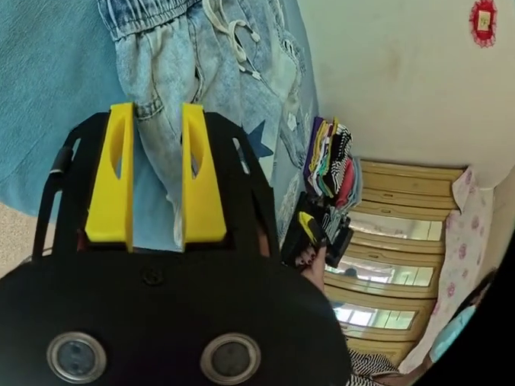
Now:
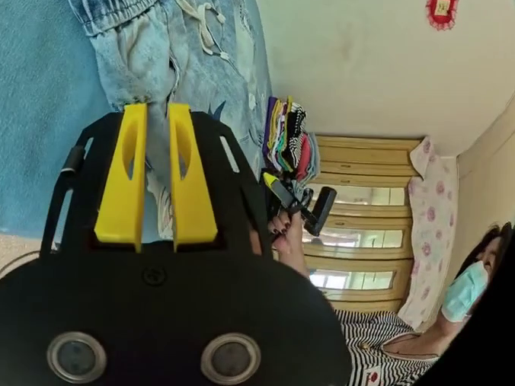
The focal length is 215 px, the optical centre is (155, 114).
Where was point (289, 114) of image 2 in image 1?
[334, 136]
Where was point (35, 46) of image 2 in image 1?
[72, 69]
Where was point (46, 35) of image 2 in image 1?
[82, 60]
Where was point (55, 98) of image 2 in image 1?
[87, 111]
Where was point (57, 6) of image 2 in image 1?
[91, 35]
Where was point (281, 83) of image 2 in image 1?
[328, 102]
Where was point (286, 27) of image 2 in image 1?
[332, 44]
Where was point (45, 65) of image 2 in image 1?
[80, 85]
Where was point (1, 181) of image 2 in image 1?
[37, 172]
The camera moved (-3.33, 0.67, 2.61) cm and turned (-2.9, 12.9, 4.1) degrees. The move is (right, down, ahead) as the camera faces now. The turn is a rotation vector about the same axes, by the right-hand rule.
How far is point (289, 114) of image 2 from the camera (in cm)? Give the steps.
In image 1: (334, 136)
Lens distortion: too large to triangulate
Depth by eye: about 135.4 cm
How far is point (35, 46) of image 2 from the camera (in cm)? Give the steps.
In image 1: (72, 69)
Lens distortion: too large to triangulate
Depth by eye: about 14.8 cm
